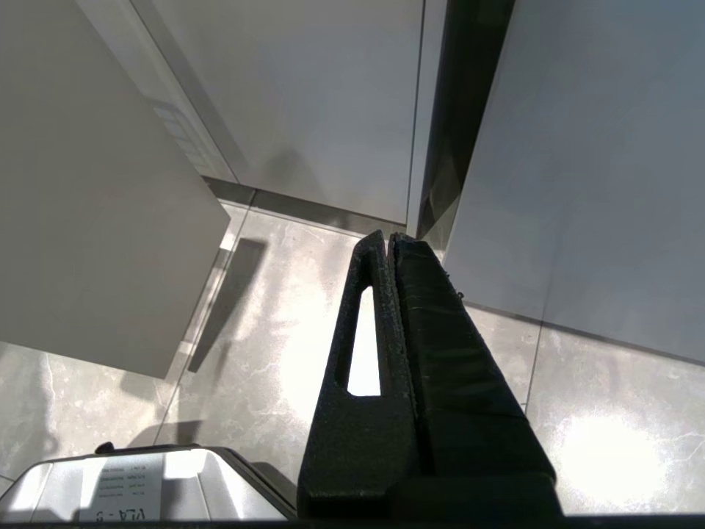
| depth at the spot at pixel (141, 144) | 0.55 m. |
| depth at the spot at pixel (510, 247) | 0.57 m. |
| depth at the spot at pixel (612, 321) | 0.71 m. |
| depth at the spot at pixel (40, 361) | 0.86 m. |
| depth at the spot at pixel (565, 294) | 0.66 m. |
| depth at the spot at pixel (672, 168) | 0.36 m. |
